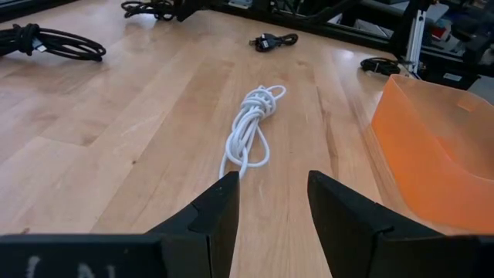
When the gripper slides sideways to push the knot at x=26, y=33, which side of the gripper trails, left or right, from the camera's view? right
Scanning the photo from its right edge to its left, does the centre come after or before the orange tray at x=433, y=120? after
